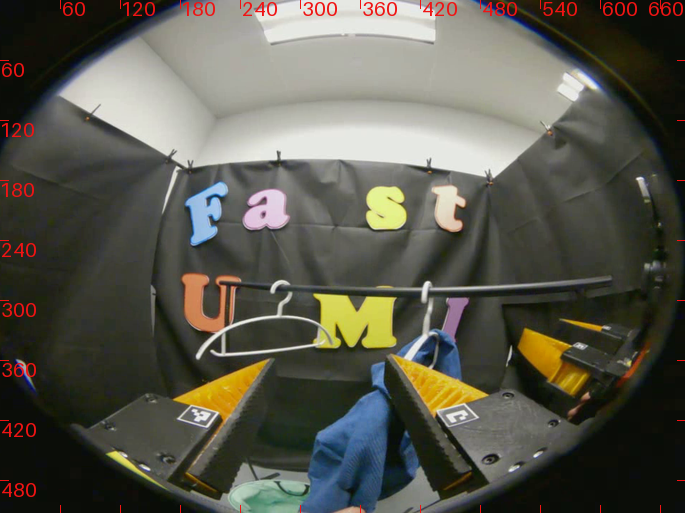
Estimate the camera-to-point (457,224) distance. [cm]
87.4
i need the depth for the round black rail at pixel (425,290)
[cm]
29.3
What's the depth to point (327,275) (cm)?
84.4
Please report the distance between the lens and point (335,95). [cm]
148.2
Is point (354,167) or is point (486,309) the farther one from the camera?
point (354,167)
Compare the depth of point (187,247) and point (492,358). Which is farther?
point (187,247)
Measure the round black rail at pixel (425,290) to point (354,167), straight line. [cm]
82.7
